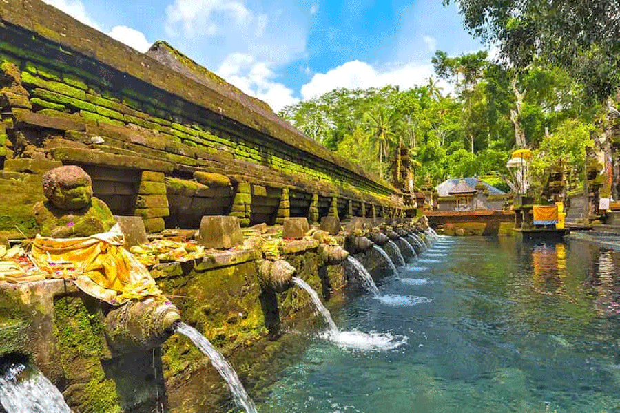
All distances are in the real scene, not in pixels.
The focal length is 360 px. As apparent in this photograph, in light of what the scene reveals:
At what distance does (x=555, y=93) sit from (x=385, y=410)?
46.7 metres

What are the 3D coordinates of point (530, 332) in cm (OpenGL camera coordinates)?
(322, -184, -530)

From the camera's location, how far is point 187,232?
538cm

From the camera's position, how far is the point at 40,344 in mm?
2289

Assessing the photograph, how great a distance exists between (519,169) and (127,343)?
3960 centimetres

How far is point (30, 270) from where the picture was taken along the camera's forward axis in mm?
2531

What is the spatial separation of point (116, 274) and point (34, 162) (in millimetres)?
1745

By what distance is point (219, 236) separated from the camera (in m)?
4.60

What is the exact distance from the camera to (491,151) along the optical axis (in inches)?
1518

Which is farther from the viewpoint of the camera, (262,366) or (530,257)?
(530,257)

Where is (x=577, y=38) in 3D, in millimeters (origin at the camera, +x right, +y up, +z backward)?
(6927, 4342, -9422)

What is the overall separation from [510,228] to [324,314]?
970 inches

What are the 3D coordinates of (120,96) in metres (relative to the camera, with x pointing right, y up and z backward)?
(-2.71, 1.59, -5.22)

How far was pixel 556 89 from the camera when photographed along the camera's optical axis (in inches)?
1538

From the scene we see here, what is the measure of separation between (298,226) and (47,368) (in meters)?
4.68

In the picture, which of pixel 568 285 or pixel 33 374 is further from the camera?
pixel 568 285

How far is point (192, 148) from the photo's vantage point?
608cm

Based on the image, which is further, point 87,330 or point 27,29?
point 27,29

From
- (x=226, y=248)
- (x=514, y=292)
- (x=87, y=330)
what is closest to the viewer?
(x=87, y=330)

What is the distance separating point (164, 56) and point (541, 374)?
10.8 m

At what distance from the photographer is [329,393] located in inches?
145

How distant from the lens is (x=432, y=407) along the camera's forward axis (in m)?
3.44

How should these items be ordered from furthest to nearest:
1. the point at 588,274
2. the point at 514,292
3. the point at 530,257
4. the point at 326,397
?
1. the point at 530,257
2. the point at 588,274
3. the point at 514,292
4. the point at 326,397
